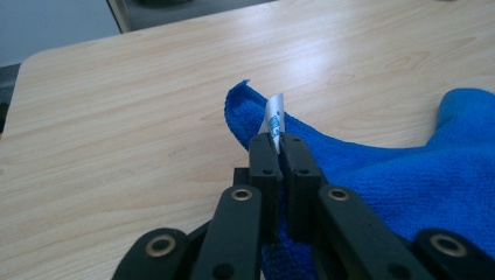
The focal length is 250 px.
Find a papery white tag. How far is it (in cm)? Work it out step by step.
Location: (273, 125)
Edge pixels: (264, 120), (284, 124)
Size in pixels = √((284 - 264)² + (124 - 120)²) = 20 px
True size ≈ 1.1 cm
Distance = focal length × true size / size in pixels = 250 × 1.1 / 20 = 13.8 cm
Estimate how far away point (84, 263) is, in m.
0.15
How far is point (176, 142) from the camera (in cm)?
20.4
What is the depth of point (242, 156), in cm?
19.4
